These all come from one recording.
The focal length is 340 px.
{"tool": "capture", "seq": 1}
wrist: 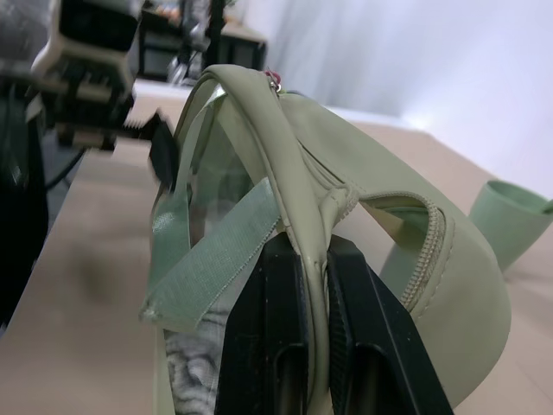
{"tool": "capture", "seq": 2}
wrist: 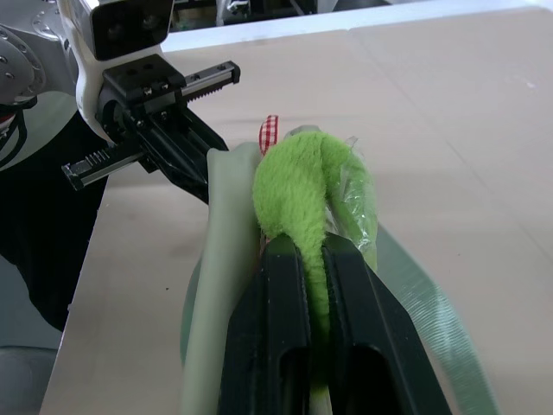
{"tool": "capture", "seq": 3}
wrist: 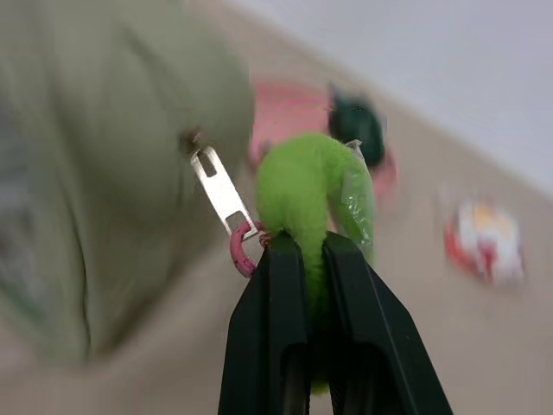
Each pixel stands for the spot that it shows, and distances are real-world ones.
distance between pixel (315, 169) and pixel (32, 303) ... 158 millimetres
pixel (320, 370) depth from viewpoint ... 71 millimetres
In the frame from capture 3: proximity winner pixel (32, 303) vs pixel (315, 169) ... pixel (315, 169)
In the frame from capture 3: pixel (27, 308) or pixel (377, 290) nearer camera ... pixel (377, 290)
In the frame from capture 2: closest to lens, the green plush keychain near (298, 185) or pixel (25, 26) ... the green plush keychain near (298, 185)
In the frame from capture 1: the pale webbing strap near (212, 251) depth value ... 109 millimetres
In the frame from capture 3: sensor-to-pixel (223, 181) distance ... 116 millimetres
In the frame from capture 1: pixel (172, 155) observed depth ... 207 millimetres
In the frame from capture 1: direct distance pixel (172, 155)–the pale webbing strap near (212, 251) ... 115 millimetres
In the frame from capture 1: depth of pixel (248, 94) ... 131 millimetres
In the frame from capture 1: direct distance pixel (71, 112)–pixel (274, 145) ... 178 millimetres
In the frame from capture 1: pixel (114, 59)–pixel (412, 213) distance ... 201 millimetres
